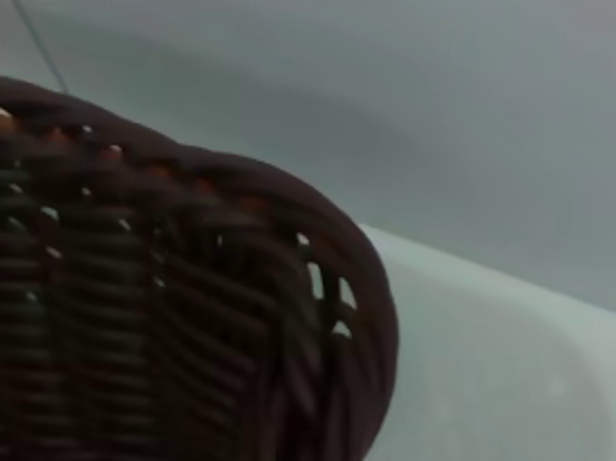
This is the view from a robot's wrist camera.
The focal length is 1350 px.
how far apart the spot at pixel (290, 383) and the spot at pixel (189, 86)
Give it in centimeters.
13.4
Please tell me the depth of the spot at pixel (352, 325) as seen from the camera. Give it in centimeters.
19.9
Distance of the spot at pixel (352, 325) relative to the spot at pixel (79, 34)? Give it in centimeters.
14.7
Now find how far the spot at pixel (218, 135) is from the spot at pixel (54, 157). Give it in centimeters.
9.8
As seen in the photo, which lies farther from the camera: the spot at pixel (361, 280) or the spot at pixel (218, 135)?
spot at pixel (218, 135)
I'd like to know how much farther the spot at pixel (189, 86) is than the spot at pixel (54, 157) from where the camera is. Give it in centimeters.
8.4
Quick sanity check: the spot at pixel (79, 34) more than 20 cm out from the camera? Write 1 for yes and 0 for no.
1
i need the depth for the spot at pixel (290, 383)
Give it in centimeters.
19.4
